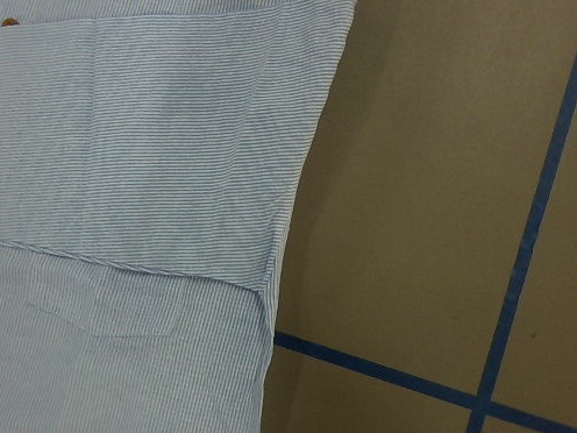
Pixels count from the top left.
what is distance between the spot at pixel (x=365, y=329) and the spot at pixel (x=439, y=262)
Use centimeters.
=> 7.1
What is the distance between the camera and the spot at pixel (x=365, y=329)? Use centimeters.
=> 38.3
I want to know how far the spot at pixel (x=476, y=208) is from the camera. Use centimeters.
=> 38.4
